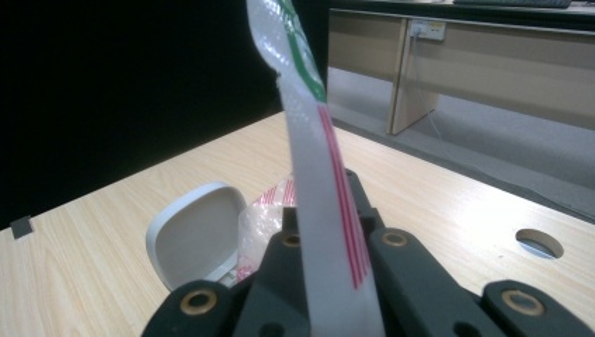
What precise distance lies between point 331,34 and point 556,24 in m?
1.19

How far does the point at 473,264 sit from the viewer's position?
0.36 metres

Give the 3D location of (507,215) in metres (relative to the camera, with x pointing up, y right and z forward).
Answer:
(-0.066, 0.295, 0.426)

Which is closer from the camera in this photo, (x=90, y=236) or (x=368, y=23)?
(x=90, y=236)

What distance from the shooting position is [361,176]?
511 millimetres

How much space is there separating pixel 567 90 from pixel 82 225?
71.59 inches

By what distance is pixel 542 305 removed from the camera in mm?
55

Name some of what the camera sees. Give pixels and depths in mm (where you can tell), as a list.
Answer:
- flat strip [309, 141]
- open lid [192, 236]: 205 mm

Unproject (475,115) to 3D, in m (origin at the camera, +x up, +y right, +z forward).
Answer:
(0.389, 1.316, 2.244)

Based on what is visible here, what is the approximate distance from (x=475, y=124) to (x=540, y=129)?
41.2cm

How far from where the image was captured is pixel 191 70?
2.406 ft

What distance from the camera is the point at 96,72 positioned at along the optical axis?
60.6 centimetres

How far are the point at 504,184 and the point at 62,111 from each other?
1.87 metres

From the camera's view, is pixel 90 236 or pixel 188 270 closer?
pixel 188 270

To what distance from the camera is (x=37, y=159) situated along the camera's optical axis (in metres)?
0.60

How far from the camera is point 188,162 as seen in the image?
56.1 centimetres

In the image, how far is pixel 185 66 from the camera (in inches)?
28.38
